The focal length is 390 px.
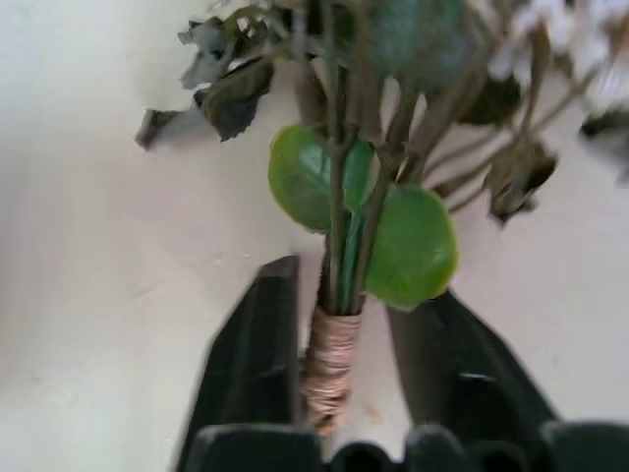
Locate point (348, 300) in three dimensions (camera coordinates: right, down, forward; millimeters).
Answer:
(9, 14, 85)

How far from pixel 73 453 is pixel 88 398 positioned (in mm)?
20

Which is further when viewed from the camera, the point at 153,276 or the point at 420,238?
the point at 153,276

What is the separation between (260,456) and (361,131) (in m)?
0.058

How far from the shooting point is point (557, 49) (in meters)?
0.082

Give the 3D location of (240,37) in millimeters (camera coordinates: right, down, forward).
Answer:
(-17, -50, 98)

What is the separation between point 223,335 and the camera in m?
0.072

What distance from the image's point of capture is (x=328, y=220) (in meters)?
0.081

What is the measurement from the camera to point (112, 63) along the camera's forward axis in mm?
115

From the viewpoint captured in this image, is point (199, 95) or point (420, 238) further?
point (199, 95)

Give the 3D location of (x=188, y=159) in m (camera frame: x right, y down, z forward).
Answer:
(-0.036, -0.023, 0.115)

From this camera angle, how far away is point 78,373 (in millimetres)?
128

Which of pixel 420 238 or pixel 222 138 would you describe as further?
pixel 222 138

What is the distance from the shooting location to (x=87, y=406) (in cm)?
12.8

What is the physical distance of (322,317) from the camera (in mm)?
89

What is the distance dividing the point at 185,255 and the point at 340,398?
62 millimetres

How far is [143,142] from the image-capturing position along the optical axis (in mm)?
116

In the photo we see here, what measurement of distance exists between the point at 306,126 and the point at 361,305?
0.041 m

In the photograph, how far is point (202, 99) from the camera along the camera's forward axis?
104mm

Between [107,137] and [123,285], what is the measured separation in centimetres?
4.6

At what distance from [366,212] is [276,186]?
2.1 centimetres
